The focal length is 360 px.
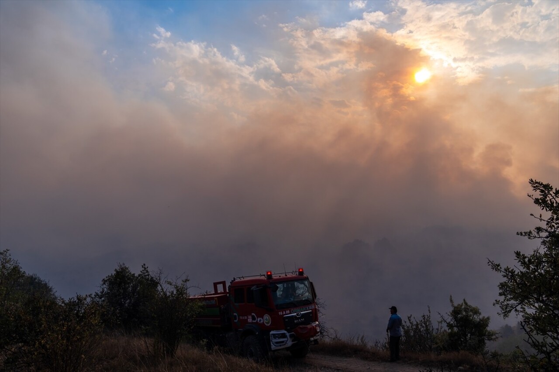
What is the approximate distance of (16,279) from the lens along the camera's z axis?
550 inches

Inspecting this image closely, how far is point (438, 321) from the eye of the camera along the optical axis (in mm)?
16656

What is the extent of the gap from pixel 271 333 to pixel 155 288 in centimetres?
452

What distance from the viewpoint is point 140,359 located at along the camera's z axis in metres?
10.6

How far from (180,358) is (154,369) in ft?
4.74

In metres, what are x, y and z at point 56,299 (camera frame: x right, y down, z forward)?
(-5.58, 2.85, 9.05)

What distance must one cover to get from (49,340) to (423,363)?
11.8 metres

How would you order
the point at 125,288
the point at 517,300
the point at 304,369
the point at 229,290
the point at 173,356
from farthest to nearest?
the point at 125,288 > the point at 229,290 > the point at 304,369 > the point at 173,356 > the point at 517,300

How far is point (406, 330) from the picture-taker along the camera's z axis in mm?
16031

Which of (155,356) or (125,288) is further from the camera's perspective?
(125,288)

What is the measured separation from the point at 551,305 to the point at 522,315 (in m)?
0.29

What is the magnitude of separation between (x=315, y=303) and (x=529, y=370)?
1151cm

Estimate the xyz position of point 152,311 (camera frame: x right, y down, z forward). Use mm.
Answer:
(-4213, 4148, 11992)

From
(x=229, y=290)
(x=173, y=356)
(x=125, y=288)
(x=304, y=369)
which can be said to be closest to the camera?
(x=173, y=356)

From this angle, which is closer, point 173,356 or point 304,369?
point 173,356

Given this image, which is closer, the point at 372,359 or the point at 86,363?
the point at 86,363

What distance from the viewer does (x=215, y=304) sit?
1681 centimetres

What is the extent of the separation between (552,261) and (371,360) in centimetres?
1241

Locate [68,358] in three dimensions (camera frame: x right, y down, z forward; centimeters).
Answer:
(-450, 369, 773)

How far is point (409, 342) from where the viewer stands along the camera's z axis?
51.0 feet

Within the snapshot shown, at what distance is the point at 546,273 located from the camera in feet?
12.7

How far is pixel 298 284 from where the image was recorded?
48.6 feet

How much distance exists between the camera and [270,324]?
13633 mm
